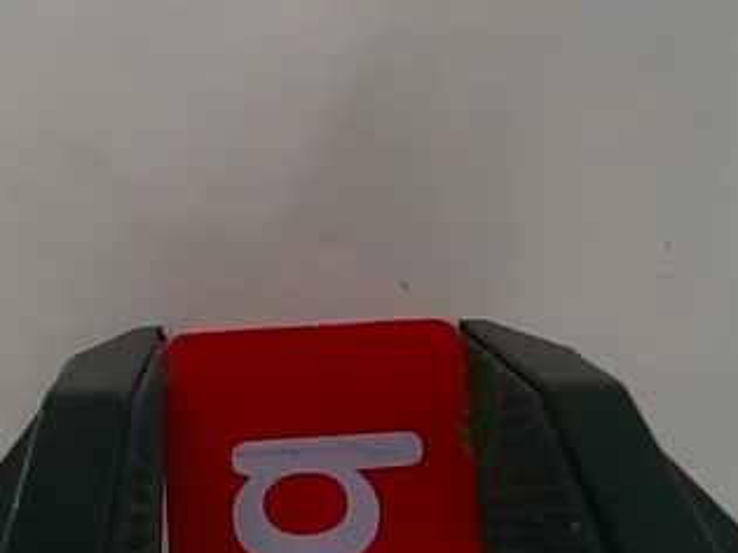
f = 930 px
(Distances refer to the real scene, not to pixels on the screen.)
From the point at x=57, y=111 to the point at x=443, y=85 it is 49 mm.
From the point at x=104, y=223 to the point at x=291, y=265 it is 24 mm.
The camera depth at the point at x=291, y=265 is 112 mm.
Relative to the camera, the point at x=176, y=476 sits at a depth of 94 mm.
In this image, the depth of the point at x=57, y=111 is roughly 113 mm.
The depth of the point at x=85, y=125 is 113 mm.
Of the point at x=443, y=85 and the point at x=287, y=371, the more distant from the viewpoint is the point at x=443, y=85.
